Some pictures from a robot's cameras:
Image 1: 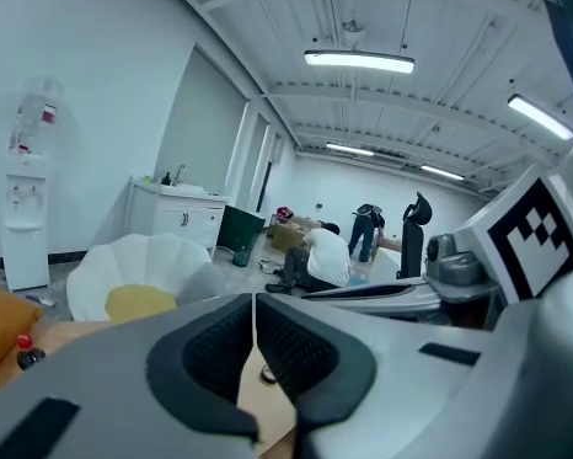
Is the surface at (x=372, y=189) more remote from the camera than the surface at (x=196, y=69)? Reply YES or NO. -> YES
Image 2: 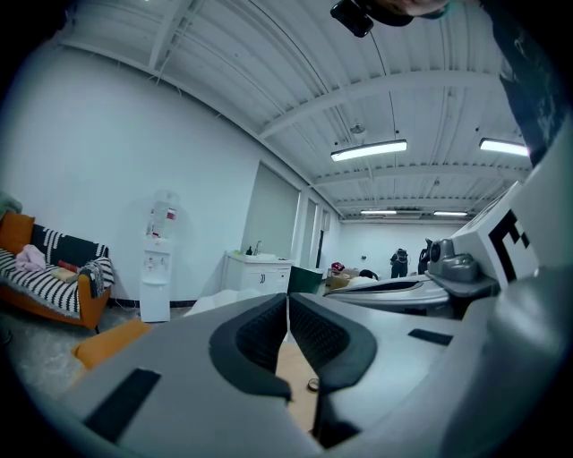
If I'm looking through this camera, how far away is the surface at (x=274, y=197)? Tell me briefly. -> About 2.67 metres from the camera.
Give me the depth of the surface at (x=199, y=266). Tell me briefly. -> About 1.50 metres from the camera.
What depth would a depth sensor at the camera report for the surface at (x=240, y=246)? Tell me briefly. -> About 1.99 metres from the camera.
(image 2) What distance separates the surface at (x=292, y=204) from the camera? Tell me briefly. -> About 3.17 metres.
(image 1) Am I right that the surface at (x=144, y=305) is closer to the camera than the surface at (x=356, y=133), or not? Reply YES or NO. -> YES
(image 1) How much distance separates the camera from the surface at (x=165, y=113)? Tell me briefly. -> 1.34 metres, roughly.
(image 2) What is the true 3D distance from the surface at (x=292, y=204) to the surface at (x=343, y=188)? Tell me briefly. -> Roughly 1.62 metres in a straight line.
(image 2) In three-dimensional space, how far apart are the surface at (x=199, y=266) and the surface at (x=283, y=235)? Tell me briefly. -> 1.79 metres or so.
